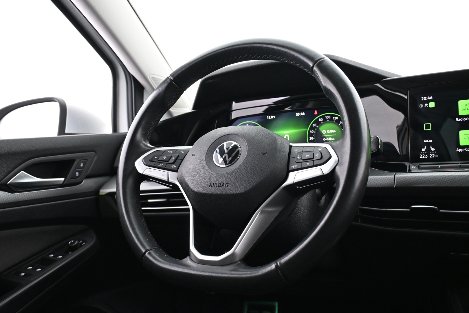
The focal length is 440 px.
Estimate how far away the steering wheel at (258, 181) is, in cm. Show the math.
Endpoints: (118, 165), (369, 165)
True span ≈ 35.2 cm
Span in the image = 369 - 118 = 251 px
Distance = focal length × true span / span in the image = 440 × 35.2 / 251 = 61.7 cm
